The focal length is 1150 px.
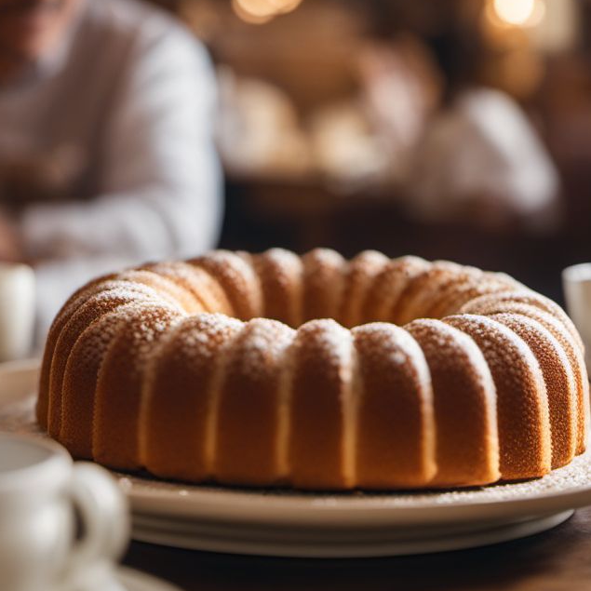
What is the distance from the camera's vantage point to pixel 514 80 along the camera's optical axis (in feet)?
24.6

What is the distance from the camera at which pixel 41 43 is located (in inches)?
86.0

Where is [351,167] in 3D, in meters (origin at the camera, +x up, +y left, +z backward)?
(0.69, -0.30, -6.12)

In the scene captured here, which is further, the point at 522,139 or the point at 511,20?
the point at 511,20

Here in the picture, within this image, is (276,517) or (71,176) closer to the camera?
(276,517)

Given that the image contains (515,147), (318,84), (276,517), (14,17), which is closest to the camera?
(276,517)

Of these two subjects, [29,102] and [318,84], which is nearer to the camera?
[29,102]

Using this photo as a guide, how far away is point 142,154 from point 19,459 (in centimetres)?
177

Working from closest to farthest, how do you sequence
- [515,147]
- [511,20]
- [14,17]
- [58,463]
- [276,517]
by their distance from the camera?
[58,463] → [276,517] → [14,17] → [515,147] → [511,20]

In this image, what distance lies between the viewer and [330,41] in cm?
919

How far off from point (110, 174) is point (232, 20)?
7419 millimetres

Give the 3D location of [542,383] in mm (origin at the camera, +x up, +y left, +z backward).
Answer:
(-58, -162, -762)

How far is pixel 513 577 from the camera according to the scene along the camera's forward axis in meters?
0.68

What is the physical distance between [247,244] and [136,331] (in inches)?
151

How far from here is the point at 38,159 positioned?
227 centimetres

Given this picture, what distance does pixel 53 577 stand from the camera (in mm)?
511

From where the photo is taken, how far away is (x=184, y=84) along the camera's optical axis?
94.3 inches

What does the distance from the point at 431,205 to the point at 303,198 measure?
1.58 ft

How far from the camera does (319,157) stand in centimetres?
673

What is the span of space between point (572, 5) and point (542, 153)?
281cm

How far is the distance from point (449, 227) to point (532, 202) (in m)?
0.66

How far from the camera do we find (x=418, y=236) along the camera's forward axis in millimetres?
3948

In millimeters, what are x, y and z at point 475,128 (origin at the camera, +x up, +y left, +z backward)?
(618, -666, -4235)
